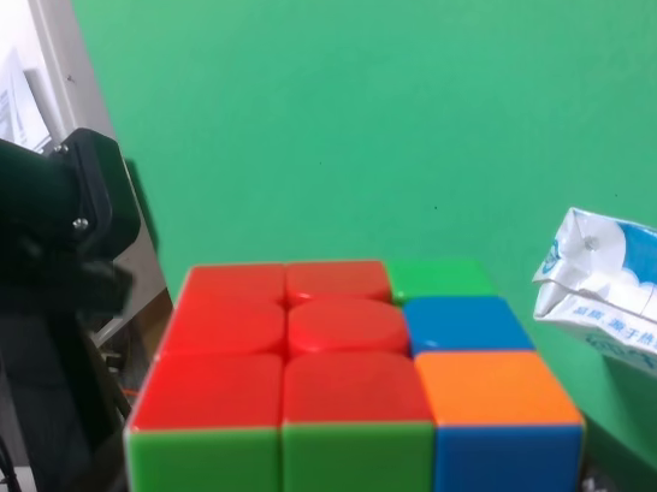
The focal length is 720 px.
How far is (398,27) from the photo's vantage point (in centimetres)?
43.8

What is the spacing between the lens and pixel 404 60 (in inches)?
16.94

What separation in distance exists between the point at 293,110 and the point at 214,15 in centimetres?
11.5

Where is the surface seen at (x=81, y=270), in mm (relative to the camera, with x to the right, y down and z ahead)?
(-161, 16, 473)

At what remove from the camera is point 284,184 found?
0.457 meters

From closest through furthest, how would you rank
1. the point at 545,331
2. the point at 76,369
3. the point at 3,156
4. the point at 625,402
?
the point at 625,402 < the point at 545,331 < the point at 3,156 < the point at 76,369

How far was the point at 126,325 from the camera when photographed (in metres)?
1.268

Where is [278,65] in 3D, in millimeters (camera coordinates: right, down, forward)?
(-33, -120, 483)

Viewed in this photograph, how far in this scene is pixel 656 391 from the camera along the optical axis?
0.319 metres

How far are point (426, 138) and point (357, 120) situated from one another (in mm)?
49

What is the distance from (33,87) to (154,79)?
0.474 m

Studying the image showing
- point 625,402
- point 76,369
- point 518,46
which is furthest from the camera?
point 76,369

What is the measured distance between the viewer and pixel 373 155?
0.427 m

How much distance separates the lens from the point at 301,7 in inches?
19.01

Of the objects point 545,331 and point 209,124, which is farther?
point 209,124

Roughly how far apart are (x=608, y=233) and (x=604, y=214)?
0.380 feet

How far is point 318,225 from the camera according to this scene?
1.428 ft

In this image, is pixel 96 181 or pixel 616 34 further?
pixel 96 181

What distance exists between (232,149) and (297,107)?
0.181 feet

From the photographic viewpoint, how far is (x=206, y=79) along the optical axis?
51.6 cm

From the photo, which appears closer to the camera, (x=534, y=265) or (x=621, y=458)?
(x=621, y=458)

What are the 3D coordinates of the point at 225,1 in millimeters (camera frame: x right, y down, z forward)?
(-74, -175, 523)

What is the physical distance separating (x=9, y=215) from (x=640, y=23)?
0.363 meters
